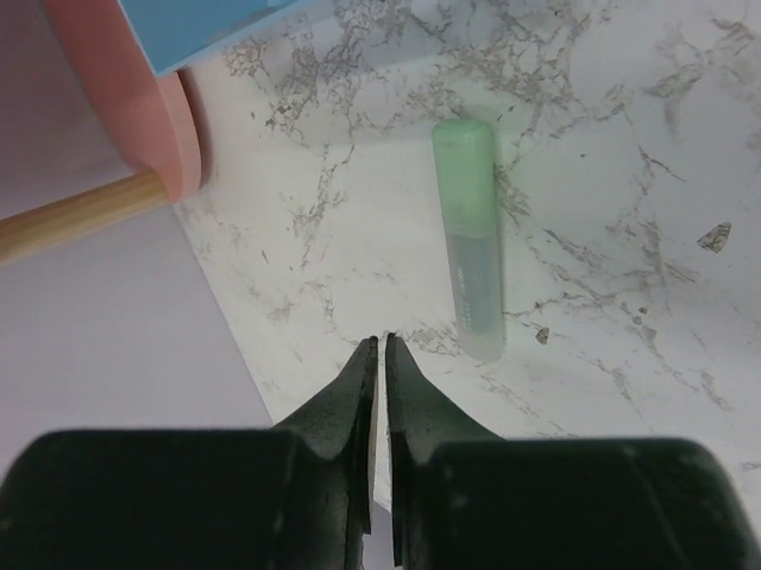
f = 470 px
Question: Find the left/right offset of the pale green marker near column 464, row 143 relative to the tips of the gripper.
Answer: right 0.031 m

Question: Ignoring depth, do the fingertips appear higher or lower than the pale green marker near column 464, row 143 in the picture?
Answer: lower

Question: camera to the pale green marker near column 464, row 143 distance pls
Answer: ~0.177 m

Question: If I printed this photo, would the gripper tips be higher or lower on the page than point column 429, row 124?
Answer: lower

